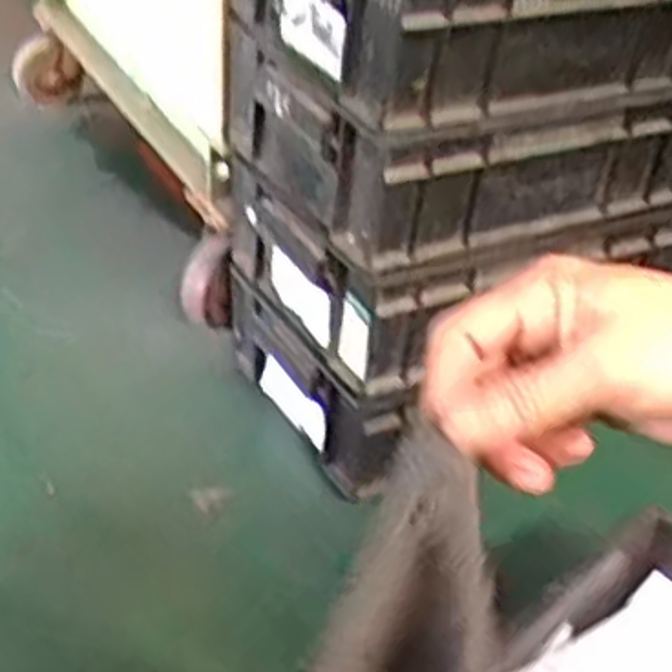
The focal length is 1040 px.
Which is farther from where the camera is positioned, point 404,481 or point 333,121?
point 333,121

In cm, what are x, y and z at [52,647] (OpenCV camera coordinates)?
(-21.6, 23.7, 79.4)

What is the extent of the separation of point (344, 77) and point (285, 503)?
1.202ft

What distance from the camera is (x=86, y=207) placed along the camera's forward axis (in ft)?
4.191

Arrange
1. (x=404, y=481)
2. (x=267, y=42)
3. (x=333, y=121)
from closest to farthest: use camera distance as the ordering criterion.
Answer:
(x=404, y=481) < (x=333, y=121) < (x=267, y=42)

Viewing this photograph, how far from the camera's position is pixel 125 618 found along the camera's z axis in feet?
2.658

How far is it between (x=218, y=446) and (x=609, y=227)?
0.404 m

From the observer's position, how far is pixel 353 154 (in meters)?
0.764

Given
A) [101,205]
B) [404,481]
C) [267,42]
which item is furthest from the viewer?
[101,205]

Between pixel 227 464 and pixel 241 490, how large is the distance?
0.127ft

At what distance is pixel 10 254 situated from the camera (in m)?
1.168

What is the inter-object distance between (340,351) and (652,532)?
0.279m

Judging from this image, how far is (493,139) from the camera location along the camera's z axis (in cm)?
75.8

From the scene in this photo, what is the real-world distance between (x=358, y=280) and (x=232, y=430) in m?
0.262

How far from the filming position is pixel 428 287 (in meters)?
0.798

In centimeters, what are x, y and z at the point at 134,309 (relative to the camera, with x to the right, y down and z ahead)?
(-21.4, -2.8, 110.1)

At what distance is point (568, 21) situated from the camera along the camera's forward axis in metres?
0.749

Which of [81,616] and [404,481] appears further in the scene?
[81,616]

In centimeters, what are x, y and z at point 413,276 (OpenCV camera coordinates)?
(5.9, -4.5, 79.1)

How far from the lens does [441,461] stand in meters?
0.322

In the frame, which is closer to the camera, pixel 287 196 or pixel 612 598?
pixel 612 598

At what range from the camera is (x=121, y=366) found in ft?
3.433

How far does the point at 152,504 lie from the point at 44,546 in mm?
97
